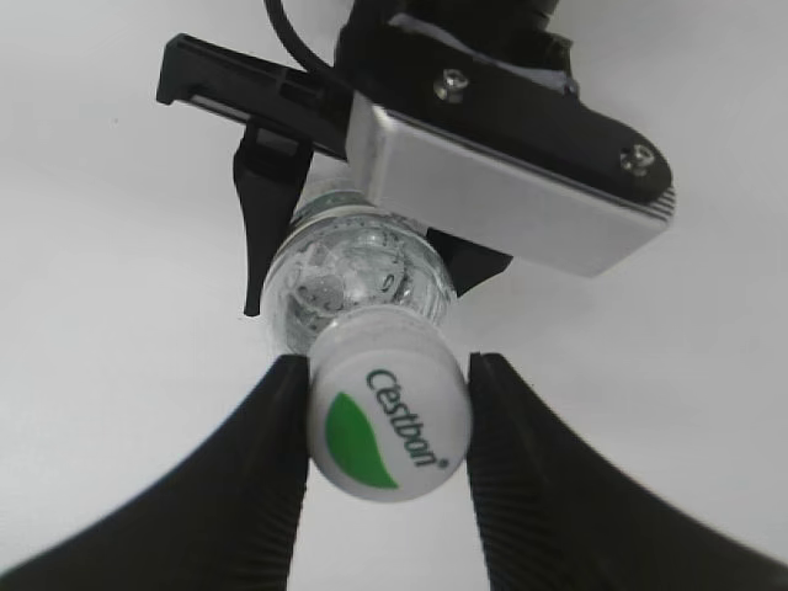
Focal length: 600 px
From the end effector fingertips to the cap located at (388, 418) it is 16 millimetres.
